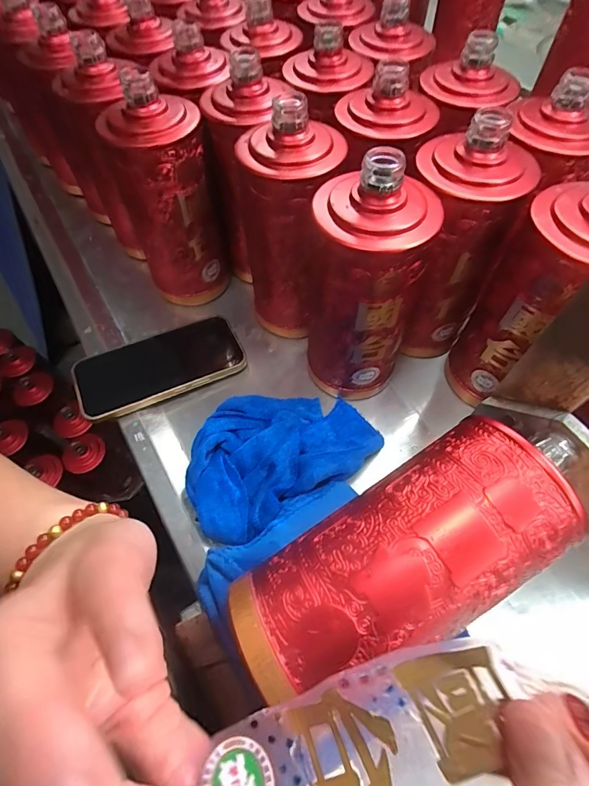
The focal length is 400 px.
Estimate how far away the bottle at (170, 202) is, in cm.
39.2
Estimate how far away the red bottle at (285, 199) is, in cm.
36.1
